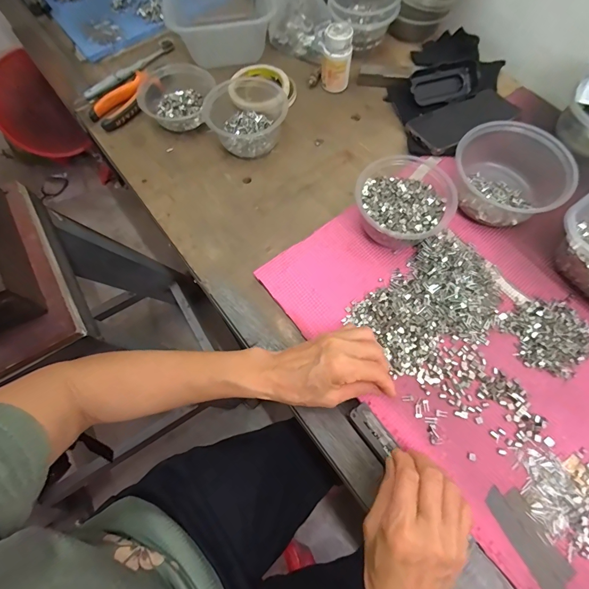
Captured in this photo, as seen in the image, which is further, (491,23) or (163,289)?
(163,289)

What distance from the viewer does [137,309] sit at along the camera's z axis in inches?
44.97

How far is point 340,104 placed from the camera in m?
0.566

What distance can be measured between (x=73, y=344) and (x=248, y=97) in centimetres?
45.1

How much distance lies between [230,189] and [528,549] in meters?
0.522

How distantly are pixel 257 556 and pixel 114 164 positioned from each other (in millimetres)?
607

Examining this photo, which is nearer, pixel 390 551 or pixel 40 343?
pixel 390 551

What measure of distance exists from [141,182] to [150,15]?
1.200 ft

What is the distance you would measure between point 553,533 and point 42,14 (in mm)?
1072

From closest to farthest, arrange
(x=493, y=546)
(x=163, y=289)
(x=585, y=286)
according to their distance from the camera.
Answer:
(x=493, y=546) → (x=585, y=286) → (x=163, y=289)

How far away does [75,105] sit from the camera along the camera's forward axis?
21.97 inches

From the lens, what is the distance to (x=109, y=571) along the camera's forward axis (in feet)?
0.873

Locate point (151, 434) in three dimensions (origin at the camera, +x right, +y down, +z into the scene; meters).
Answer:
(-0.360, 0.352, 0.880)

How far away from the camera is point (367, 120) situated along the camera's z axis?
552 mm

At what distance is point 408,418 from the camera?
370 millimetres

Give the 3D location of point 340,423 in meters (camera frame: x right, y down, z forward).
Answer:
(0.049, 0.139, 0.377)

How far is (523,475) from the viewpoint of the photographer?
34.7 centimetres

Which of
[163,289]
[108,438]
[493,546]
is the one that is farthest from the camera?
[163,289]

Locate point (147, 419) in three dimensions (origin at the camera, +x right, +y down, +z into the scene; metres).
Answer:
(-0.370, 0.316, 0.882)

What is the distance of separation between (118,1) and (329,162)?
51.8 cm

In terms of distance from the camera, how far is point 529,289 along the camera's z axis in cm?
42.5

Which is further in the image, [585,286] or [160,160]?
[160,160]

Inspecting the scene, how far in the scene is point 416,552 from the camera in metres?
0.256
